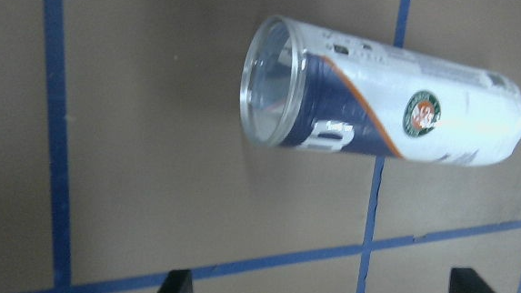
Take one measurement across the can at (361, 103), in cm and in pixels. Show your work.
Real size ~ 21.6 cm
Edges: (242, 72), (516, 144)
Size in pixels = sqrt((516 - 242)**2 + (144 - 72)**2) = 283 px
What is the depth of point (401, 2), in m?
0.341
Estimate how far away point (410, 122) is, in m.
0.269
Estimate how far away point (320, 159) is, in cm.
33.4
